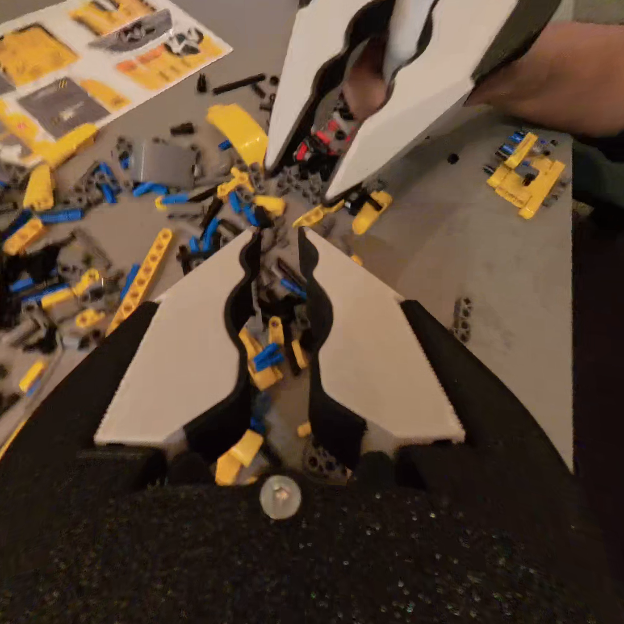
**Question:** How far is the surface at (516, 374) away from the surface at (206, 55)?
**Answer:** Straight-line distance, the surface at (516, 374) to the surface at (206, 55): 32.3cm.

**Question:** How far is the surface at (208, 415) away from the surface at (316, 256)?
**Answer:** Straight-line distance, the surface at (208, 415) to the surface at (316, 256): 6.3cm.

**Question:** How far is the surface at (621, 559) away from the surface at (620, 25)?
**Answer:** Straight-line distance, the surface at (621, 559) to the surface at (620, 25): 37.2cm.

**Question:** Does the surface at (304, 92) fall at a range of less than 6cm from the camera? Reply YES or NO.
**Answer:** NO

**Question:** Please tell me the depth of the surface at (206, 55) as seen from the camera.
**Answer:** By my estimate, the surface at (206, 55) is 26.4cm from the camera.

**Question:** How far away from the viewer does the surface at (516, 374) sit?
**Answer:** From the viewpoint of this photo, the surface at (516, 374) is 23.3cm away.

